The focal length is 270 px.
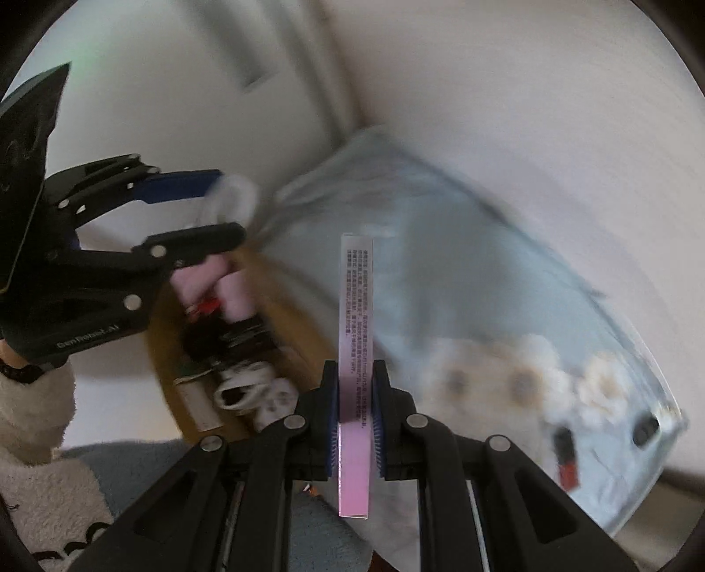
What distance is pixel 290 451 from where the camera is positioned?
0.221ft

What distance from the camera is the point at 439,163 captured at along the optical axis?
0.357m

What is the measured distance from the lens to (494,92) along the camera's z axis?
0.187 metres

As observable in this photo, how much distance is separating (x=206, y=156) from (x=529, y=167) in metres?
0.410

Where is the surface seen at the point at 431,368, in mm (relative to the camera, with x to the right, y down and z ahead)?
(89, 81, 287)

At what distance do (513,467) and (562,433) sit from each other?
0.292m

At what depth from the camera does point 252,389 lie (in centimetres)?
26.1

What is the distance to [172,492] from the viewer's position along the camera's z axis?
0.044m

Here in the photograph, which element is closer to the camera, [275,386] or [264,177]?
[275,386]

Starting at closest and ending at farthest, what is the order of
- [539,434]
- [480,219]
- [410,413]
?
[410,413]
[539,434]
[480,219]

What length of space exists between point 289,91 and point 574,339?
20.29 inches

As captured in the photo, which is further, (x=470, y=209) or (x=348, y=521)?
(x=470, y=209)

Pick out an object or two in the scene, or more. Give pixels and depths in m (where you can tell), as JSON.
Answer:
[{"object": "pink box", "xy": [355, 374], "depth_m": 0.109}, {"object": "lipstick", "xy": [566, 458]}, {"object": "dark jar", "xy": [646, 429]}, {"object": "wooden bin", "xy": [304, 348]}, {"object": "floral cloth", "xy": [441, 273], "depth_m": 0.316}]

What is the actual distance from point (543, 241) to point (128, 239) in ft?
1.852

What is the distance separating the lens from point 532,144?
0.202 m

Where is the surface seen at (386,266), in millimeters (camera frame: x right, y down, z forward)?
(43, -36, 336)

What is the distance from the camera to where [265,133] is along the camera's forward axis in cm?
34.2

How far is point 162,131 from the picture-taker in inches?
9.14
